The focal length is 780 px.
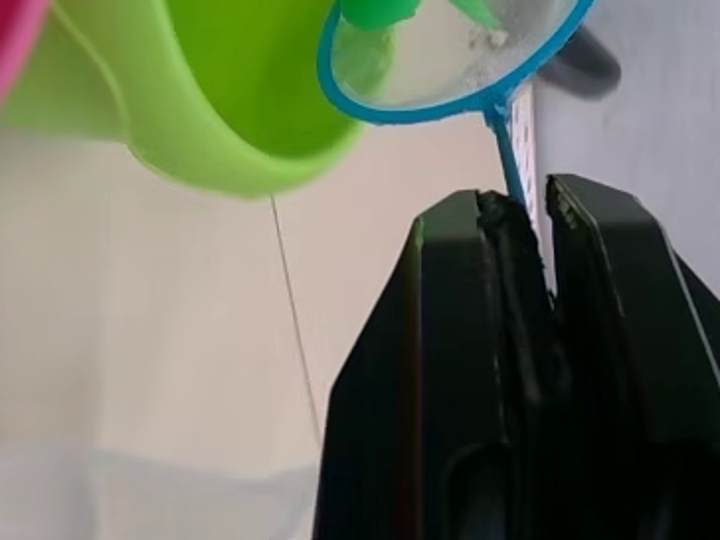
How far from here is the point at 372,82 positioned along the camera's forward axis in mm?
177

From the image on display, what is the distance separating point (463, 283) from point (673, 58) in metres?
0.582

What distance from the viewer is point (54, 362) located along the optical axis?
24.7cm

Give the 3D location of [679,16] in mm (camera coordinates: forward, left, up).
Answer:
(557, -246, 195)

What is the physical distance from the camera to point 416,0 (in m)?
0.181

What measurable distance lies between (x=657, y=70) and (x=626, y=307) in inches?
23.07

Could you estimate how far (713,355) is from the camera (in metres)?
0.060

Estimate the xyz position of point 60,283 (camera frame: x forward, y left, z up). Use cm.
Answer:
(24.5, 8.9, -0.4)

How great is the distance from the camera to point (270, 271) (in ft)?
1.096

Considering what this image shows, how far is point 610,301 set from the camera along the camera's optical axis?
6.3 centimetres

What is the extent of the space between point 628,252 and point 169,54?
12.1 cm

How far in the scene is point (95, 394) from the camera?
26.1cm

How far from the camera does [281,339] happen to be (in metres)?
0.346

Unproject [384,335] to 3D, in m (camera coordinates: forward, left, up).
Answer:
(0.067, -0.002, -0.006)

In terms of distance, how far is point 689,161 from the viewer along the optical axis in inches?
23.74
